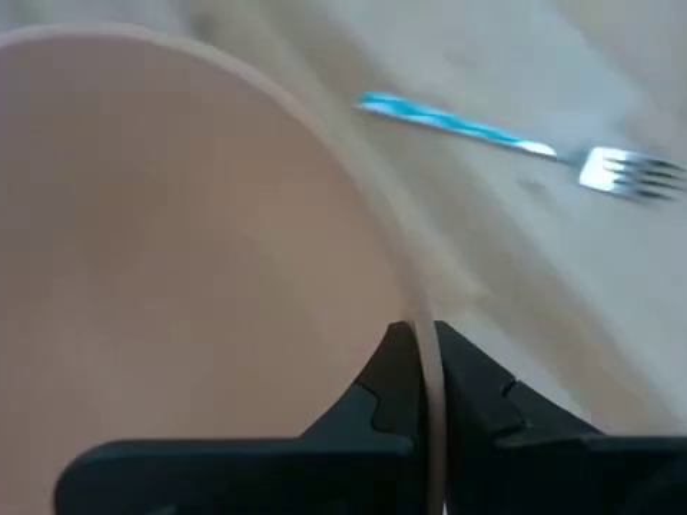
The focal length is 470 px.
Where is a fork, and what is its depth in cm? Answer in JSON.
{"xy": [620, 172], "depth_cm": 24.5}
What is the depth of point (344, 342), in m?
0.120
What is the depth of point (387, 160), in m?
0.283
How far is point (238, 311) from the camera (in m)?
0.130
